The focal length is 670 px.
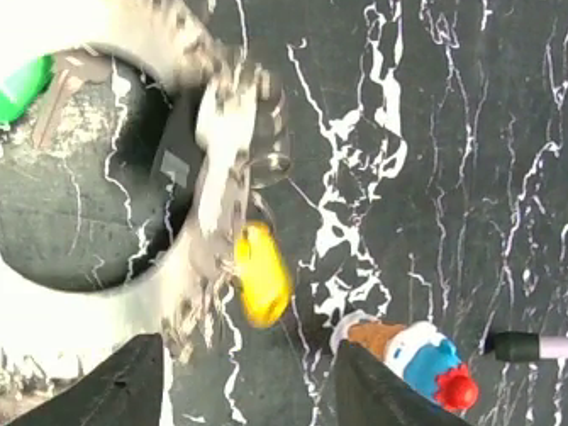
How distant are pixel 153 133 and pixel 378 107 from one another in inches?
4.76

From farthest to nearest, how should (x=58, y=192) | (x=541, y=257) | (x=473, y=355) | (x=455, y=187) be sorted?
(x=541, y=257), (x=473, y=355), (x=455, y=187), (x=58, y=192)

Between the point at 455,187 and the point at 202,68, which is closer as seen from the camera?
the point at 202,68

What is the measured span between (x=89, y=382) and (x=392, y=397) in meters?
0.050

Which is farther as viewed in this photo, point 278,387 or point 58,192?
point 278,387

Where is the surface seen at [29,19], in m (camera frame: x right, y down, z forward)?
(-0.080, -0.060, 0.210)

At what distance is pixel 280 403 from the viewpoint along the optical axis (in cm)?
31.2

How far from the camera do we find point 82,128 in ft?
0.777

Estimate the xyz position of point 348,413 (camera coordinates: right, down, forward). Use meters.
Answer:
(0.012, 0.038, 0.124)

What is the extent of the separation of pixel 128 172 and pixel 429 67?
0.173 meters

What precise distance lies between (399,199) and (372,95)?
0.181ft

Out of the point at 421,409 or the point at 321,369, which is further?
the point at 321,369

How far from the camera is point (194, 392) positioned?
28.0 cm

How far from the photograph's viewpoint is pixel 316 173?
30.7cm

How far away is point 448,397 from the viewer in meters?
0.274

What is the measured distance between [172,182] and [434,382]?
5.41 inches

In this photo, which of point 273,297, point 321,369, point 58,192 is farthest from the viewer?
point 321,369

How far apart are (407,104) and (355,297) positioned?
0.327 feet

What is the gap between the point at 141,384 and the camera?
0.393ft

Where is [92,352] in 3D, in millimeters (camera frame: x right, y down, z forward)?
(-69, 50, 233)

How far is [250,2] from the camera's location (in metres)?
0.274

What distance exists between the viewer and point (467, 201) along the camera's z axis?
37.8 centimetres

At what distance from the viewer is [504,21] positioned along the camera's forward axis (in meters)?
0.377
